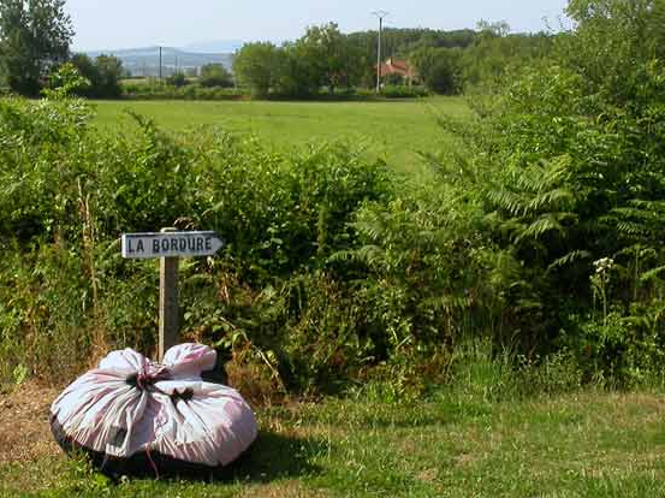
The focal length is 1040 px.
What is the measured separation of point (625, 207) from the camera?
8663 mm

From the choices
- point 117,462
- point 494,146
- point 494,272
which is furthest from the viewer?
point 494,146

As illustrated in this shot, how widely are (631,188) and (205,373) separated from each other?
4219mm

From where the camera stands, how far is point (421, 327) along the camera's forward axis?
8.11 m

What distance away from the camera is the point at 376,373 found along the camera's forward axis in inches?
308

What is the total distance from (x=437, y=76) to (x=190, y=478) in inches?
2805

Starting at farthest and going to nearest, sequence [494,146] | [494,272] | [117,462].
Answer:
[494,146] → [494,272] → [117,462]

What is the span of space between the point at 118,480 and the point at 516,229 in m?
4.09

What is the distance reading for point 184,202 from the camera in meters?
8.64

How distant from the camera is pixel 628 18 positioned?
15825 mm

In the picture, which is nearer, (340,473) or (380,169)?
(340,473)

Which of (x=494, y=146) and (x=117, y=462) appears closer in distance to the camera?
(x=117, y=462)

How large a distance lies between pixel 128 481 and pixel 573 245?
15.2 ft

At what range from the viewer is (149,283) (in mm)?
7988

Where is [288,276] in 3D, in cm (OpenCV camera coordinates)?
(-36, 22, 850)

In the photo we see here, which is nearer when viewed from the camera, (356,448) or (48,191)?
(356,448)

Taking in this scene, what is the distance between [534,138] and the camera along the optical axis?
29.8ft

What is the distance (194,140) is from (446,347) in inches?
118

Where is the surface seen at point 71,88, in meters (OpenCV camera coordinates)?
(-2.54, -1.56, 10.08)

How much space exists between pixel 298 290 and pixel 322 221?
689 mm

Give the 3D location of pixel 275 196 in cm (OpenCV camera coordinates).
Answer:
(-48, -44, 878)

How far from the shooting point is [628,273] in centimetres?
844

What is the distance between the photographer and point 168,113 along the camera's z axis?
5425 centimetres
